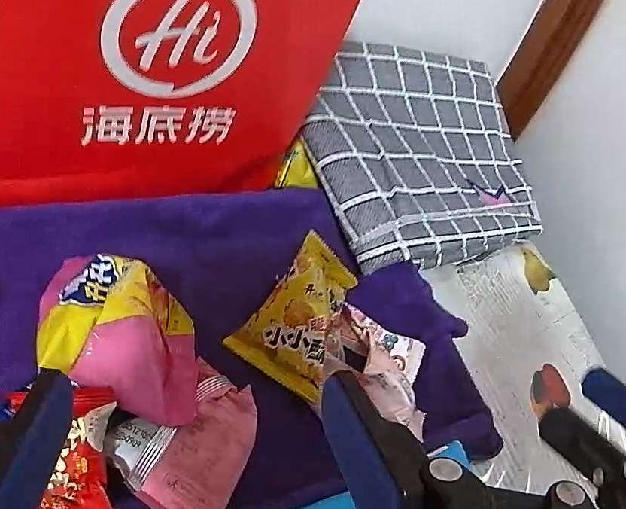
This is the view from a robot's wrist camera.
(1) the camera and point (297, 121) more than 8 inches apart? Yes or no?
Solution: yes
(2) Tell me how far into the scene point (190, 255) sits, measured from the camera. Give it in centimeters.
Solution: 31.5 centimeters
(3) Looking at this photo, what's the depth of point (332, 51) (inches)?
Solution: 11.1 inches
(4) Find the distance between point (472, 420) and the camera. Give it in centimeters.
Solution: 29.7 centimeters
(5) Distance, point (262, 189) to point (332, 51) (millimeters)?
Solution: 129 millimeters
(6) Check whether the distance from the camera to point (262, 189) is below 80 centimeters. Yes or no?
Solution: yes
